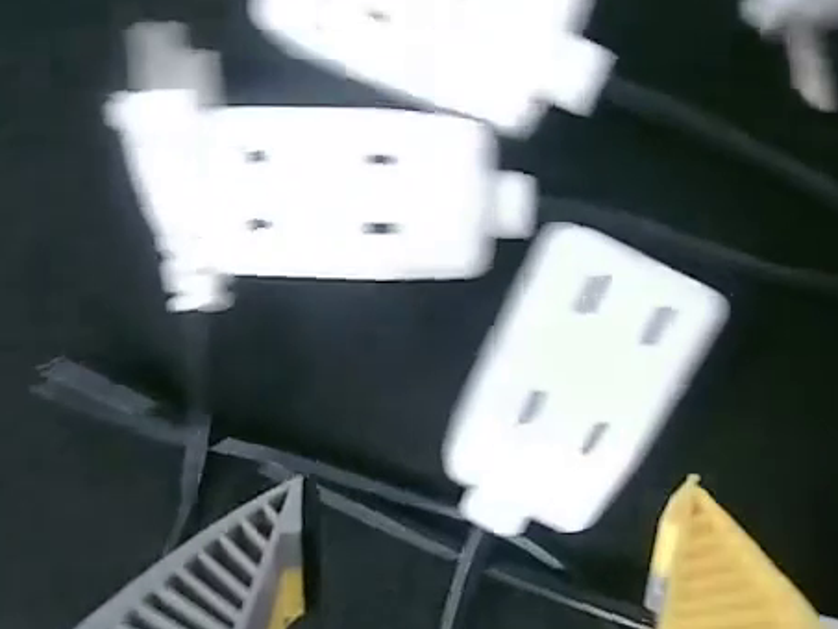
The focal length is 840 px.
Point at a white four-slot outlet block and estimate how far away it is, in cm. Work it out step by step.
Position in the image: (583, 372)
Edge pixels: (502, 536), (642, 255)
Apparent span = √((642 − 502)² + (536 − 255)²) = 314 px
Real span ≈ 5.7 cm
Depth = focal length × real span / apparent span = 840 × 5.7 / 314 = 15.2 cm
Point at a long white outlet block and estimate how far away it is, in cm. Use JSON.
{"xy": [341, 191], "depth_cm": 14.8}
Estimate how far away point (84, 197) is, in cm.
17.7
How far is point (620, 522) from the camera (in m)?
0.163
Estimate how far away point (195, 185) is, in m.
0.153
